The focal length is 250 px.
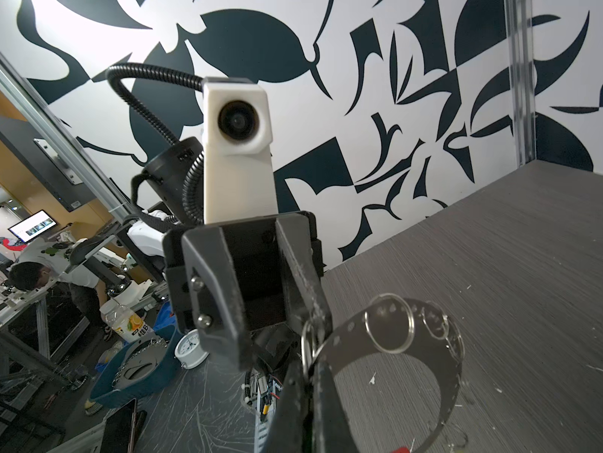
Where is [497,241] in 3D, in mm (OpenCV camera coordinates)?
(414, 29, 522)

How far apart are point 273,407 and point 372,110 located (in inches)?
25.36

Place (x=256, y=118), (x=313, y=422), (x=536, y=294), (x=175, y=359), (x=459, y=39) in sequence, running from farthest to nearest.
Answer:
(x=175, y=359) → (x=459, y=39) → (x=536, y=294) → (x=256, y=118) → (x=313, y=422)

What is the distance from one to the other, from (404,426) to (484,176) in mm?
680

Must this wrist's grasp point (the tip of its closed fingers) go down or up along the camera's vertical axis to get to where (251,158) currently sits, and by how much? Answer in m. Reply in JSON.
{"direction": "up", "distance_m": 0.091}

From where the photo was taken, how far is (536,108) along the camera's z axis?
0.64m

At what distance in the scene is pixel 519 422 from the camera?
1.001 feet

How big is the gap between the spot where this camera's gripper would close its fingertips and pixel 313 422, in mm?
21

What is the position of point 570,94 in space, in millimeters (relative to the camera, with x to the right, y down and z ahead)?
(596, -274, 551)

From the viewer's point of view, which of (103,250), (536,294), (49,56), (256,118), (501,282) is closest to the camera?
(256,118)

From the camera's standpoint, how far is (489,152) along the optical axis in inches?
27.90

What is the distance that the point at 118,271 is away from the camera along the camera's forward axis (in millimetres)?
1172

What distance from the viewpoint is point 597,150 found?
0.54m

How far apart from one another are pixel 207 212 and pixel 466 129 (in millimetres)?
759

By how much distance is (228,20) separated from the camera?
530 mm

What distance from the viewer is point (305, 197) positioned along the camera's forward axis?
0.70 meters

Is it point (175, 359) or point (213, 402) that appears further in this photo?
point (175, 359)

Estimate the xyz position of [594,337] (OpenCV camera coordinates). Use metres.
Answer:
(0.398, 0.140, 0.332)

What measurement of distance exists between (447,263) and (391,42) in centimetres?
48.3

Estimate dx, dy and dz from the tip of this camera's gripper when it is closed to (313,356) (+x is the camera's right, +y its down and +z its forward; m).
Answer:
(0.003, -0.004, 0.004)

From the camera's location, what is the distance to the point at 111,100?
1.860 feet

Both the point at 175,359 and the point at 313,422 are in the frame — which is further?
the point at 175,359

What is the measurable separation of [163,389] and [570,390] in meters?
0.79

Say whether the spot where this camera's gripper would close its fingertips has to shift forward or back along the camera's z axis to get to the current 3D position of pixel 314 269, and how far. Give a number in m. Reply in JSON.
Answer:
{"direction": "forward", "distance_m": 0.027}

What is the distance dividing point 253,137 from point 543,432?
0.44 meters

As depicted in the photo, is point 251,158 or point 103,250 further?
point 103,250

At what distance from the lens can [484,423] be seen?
31.9 centimetres
